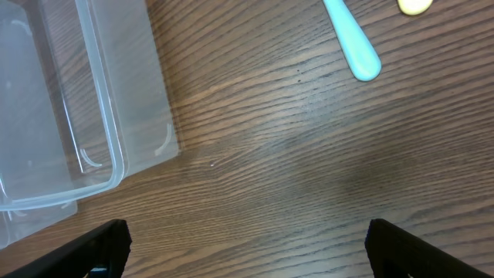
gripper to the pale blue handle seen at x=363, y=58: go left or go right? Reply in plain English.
My answer: right.
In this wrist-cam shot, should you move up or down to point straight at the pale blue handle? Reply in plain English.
Up.
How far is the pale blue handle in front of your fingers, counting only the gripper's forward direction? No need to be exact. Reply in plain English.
Around 6 inches forward.
